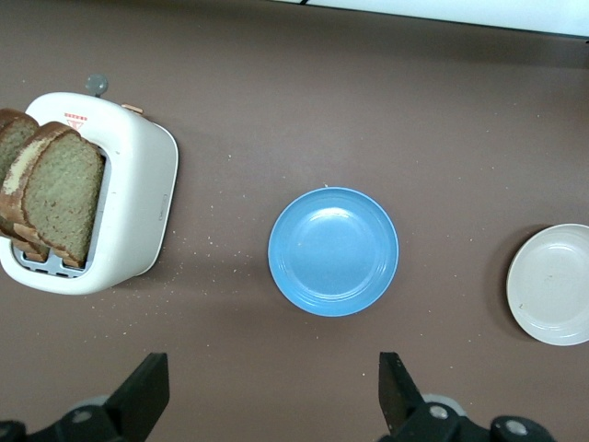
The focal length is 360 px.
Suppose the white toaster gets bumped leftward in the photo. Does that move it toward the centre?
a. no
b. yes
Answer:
a
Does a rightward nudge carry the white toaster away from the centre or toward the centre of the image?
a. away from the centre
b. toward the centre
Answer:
b
